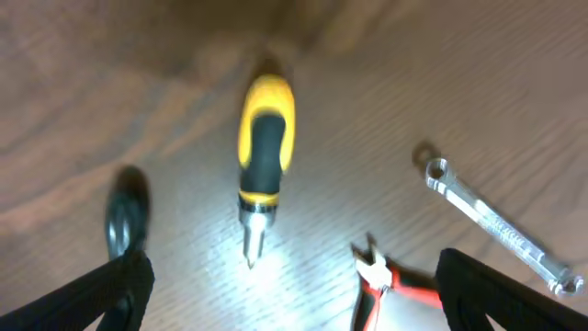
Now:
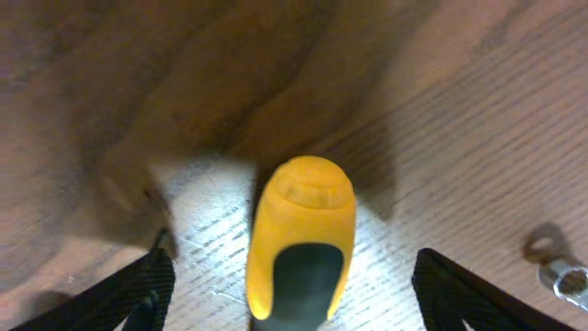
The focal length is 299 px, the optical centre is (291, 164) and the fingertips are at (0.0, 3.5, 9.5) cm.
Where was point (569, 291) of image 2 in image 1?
[435, 178]
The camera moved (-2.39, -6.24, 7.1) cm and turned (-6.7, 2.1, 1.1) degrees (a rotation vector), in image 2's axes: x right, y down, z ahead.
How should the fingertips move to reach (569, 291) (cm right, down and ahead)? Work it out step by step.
Same point in image 1: (435, 178)
Lens distortion: small
With the camera's turn undone = (435, 178) rotated by (6.7, -2.1, -1.1) degrees = (422, 140)
Disparity in y = 140 - 291 = -151 px
Pixels from centre = 140 - 164 = -24 px
Depth = (focal length * move down - pixels from centre * move ahead) / disparity = (299 * (-6.24) - (-24) * 7.1) / (-151) = (-1865.76 - (-170.4)) / (-151) = -1695.36 / (-151) = 11.2 cm
Right of the camera = (x - centre x) * depth / focal length = (569 - 291) * 11.2 / 299 = 10.4 cm
Down from the camera = (y - centre y) * depth / focal length = (291 - 164) * 11.2 / 299 = 4.8 cm
Offset = (right, down, depth) - fingertips = (10.4, 4.8, 11.2) - (0.0, 3.5, 9.5) = (10.4, 1.3, 1.7) cm
If I closed now, would that point be between the fingertips? no
